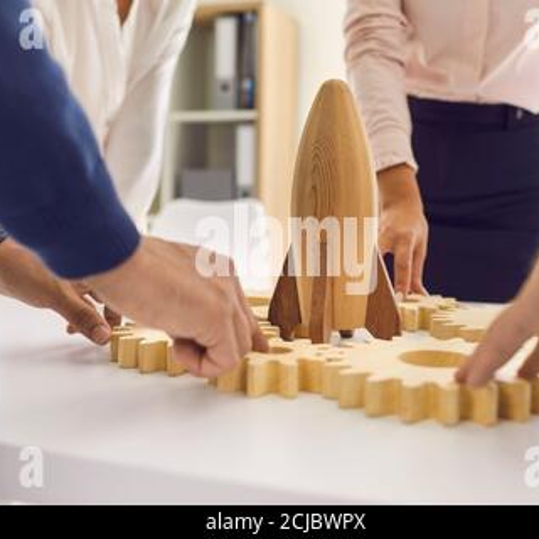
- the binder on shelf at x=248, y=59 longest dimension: 1.0 feet.
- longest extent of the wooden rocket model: 0.9 feet.
